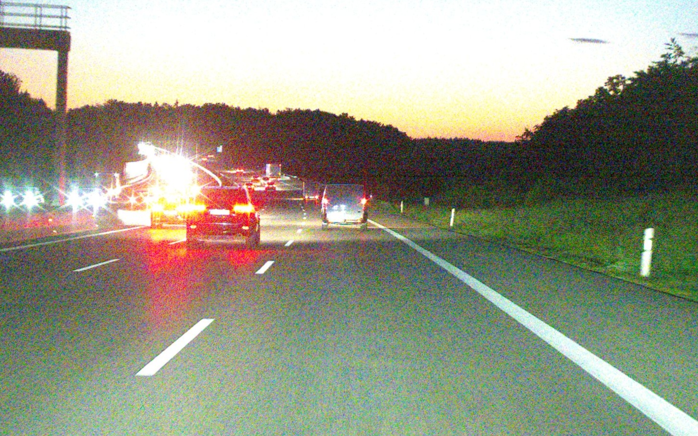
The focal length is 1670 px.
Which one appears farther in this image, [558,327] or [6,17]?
[6,17]

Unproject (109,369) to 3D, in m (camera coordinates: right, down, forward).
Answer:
(-2.02, 1.27, 14.12)

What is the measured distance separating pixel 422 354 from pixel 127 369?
3027 mm

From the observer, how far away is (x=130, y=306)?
2170 cm

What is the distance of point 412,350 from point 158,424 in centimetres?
561

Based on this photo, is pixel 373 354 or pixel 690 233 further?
pixel 690 233

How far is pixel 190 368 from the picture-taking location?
14.3 metres

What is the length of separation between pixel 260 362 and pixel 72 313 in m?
6.11

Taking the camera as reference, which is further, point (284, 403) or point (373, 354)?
point (373, 354)

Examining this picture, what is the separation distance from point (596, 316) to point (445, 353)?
5.49m

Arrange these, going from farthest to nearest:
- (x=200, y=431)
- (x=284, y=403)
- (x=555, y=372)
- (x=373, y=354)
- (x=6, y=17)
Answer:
(x=6, y=17) → (x=373, y=354) → (x=555, y=372) → (x=284, y=403) → (x=200, y=431)

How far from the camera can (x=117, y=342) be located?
54.1 ft

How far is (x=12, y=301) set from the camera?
22100 mm

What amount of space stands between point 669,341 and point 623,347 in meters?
0.94

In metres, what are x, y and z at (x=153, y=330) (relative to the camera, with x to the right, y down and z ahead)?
(-2.12, 1.21, 18.10)

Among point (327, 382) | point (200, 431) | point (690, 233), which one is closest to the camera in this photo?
point (200, 431)

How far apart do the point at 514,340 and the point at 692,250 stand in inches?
852

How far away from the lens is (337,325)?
63.0 ft

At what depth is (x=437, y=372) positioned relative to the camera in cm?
1409

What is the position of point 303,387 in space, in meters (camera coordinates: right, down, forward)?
(-0.36, 1.32, 13.12)

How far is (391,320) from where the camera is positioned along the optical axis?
19535mm

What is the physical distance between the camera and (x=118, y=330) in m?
18.0

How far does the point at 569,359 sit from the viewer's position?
15392 mm
